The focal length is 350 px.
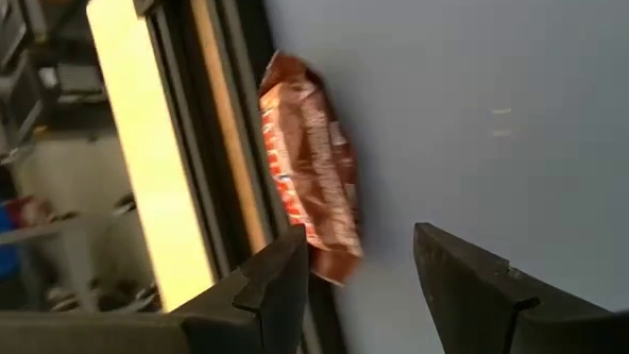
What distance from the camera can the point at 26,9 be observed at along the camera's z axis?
1304 mm

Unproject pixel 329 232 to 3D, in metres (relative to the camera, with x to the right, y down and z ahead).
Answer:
(0.006, 0.022, 0.134)

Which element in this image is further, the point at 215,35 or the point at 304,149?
the point at 215,35

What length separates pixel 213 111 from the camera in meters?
0.180

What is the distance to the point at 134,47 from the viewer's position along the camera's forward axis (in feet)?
0.708

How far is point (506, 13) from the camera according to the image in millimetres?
106

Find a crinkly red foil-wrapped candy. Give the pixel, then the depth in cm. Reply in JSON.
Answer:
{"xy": [307, 163], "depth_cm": 13.5}

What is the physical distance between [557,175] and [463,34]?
55 mm

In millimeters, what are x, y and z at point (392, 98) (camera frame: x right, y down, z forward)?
(30, -30, 133)

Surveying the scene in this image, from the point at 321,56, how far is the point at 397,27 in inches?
1.40

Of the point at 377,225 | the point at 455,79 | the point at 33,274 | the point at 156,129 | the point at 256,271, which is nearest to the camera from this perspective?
the point at 256,271

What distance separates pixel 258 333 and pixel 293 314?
0.029 m

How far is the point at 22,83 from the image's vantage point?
1.409 metres

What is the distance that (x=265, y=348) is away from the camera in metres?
0.066

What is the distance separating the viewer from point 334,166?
0.132 m

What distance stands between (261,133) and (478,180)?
9.1 cm

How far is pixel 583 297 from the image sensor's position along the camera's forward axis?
105 millimetres

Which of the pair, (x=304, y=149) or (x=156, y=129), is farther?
(x=156, y=129)
